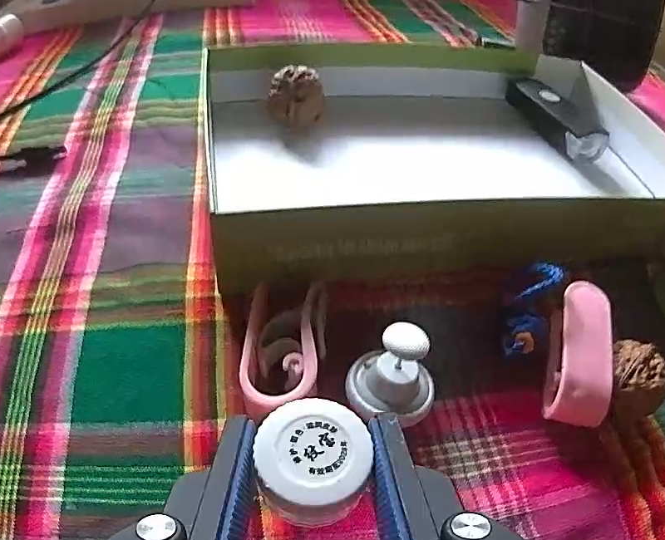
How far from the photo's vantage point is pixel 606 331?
14.8cm

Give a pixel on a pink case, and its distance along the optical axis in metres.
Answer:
(580, 352), 0.143 metres

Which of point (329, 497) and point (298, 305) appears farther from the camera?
point (298, 305)

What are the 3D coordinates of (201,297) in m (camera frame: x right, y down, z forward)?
(-0.045, 0.009, 0.174)

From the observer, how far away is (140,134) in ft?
0.810

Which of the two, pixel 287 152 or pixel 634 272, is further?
pixel 287 152

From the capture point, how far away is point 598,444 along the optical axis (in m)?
0.144

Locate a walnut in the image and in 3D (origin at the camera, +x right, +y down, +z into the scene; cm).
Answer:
[296, 93], at (-1.7, -8.5, 23.7)

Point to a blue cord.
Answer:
(529,299)

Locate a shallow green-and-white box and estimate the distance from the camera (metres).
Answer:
(435, 215), 0.166 metres

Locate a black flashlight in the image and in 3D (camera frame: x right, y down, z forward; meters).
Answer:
(558,118), at (0.124, -0.084, 0.254)

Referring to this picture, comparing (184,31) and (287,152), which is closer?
(287,152)

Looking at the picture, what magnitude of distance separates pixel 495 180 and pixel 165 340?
0.168 m

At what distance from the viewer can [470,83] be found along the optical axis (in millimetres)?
290

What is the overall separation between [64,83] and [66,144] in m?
0.086

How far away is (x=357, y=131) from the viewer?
0.842 feet

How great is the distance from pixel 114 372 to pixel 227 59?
0.584ft

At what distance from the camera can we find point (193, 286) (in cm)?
17.7

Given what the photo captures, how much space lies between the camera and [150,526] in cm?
7.4

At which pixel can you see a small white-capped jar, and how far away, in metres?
[313, 459], 0.105 metres

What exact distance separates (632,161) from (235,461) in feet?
0.909

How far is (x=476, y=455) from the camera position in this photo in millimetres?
140

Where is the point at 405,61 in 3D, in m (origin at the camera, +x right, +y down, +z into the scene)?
(0.042, -0.119, 0.274)
